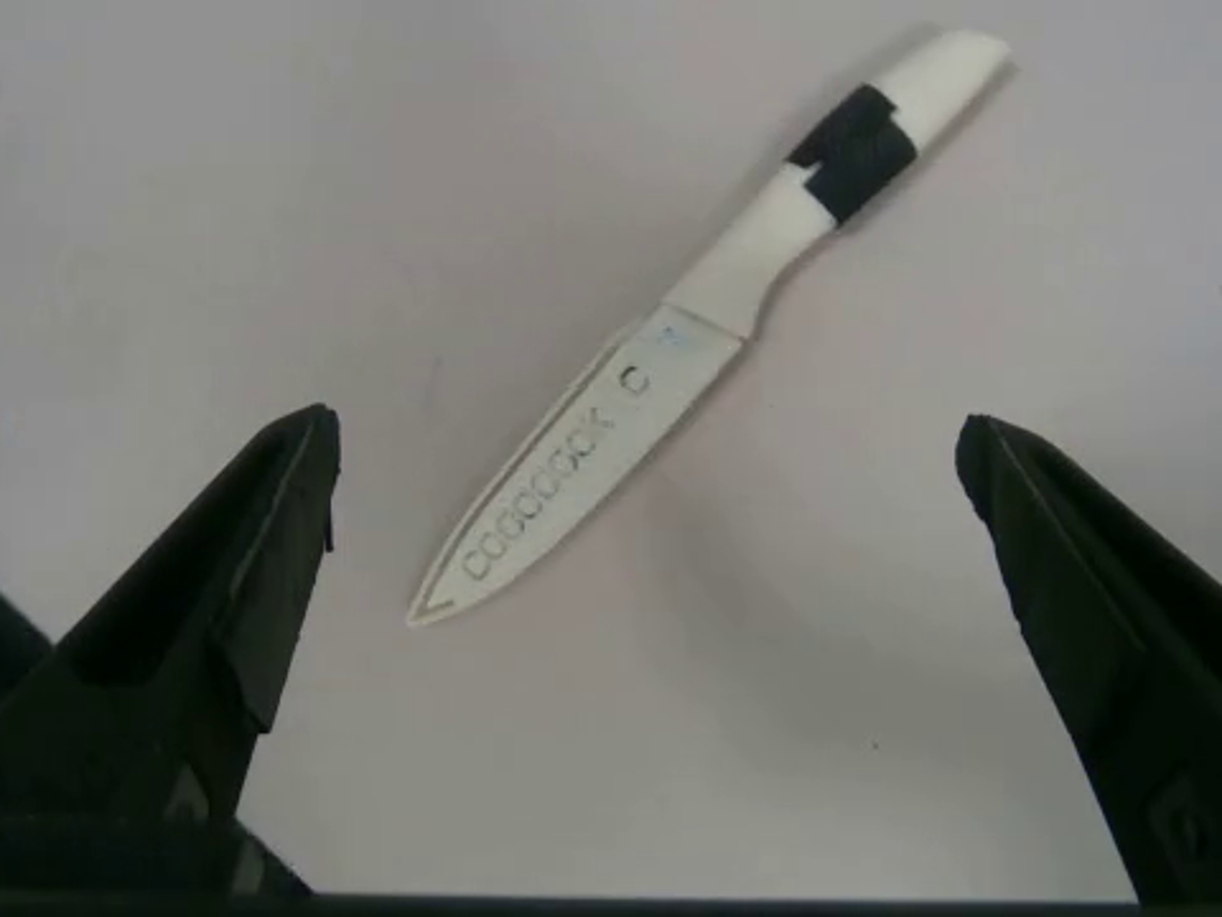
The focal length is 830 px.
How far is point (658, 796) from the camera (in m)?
0.219
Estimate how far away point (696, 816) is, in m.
0.218
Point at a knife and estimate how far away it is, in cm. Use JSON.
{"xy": [660, 360], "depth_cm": 22.0}
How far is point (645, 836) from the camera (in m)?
0.219
